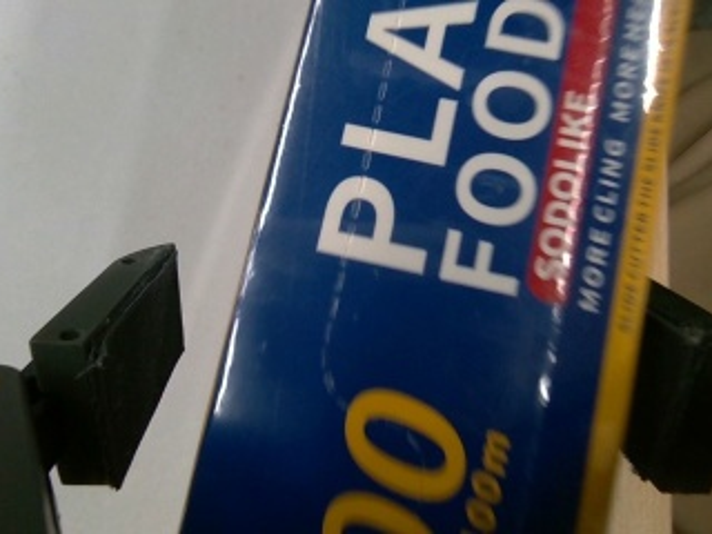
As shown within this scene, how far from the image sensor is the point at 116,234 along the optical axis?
16.3cm

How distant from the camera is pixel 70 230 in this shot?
0.530 feet

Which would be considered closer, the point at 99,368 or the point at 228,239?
the point at 99,368

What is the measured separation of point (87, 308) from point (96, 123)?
124 millimetres

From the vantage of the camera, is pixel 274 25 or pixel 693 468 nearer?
pixel 693 468

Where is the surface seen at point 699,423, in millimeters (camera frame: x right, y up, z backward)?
(48, -22, -72)

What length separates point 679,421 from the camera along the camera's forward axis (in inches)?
2.84

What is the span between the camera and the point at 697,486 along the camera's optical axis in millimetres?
76

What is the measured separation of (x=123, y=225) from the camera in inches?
6.45

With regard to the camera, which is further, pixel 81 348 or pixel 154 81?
pixel 154 81

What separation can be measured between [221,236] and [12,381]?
10.8cm

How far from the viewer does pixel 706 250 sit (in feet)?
0.66

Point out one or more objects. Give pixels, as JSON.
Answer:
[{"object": "box", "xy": [441, 277]}]

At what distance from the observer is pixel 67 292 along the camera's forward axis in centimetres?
15.9

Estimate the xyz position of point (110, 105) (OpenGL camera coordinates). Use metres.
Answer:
(-0.091, 0.060, -0.169)

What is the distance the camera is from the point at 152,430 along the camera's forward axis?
156 millimetres
